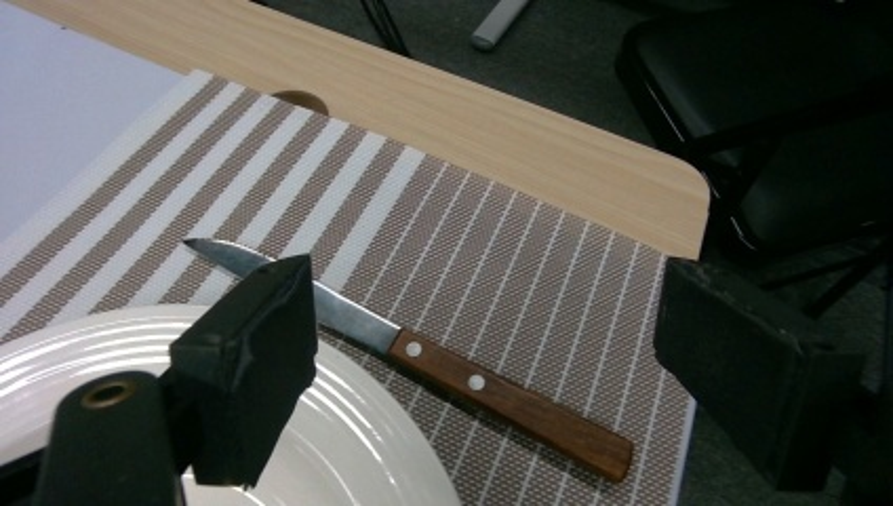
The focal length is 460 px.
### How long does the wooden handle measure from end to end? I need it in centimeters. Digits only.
9.6

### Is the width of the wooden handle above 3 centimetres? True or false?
False.

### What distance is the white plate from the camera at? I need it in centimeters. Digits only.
14.1

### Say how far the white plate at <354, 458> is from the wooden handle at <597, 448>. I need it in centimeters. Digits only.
8.6

